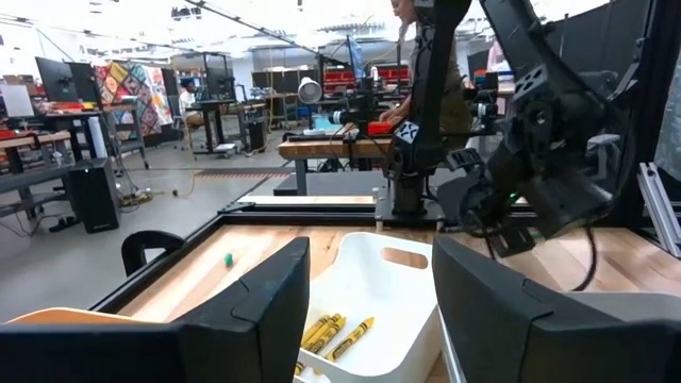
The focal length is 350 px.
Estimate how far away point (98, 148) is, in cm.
369.4
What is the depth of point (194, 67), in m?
5.34
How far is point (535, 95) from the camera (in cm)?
37.2
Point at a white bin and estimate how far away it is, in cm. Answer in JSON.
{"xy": [367, 286], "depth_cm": 40.8}
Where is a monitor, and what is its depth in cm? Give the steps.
Position in the image: (55, 69)
Opposite edges: (51, 60), (64, 101)
Size in pixels = sqrt((64 - 51)^2 + (101 - 60)^2) = 43 px
Real size ≈ 40.5 cm
Depth = focal length * real size / size in pixels = 350 * 40.5 / 43 = 329.7 cm
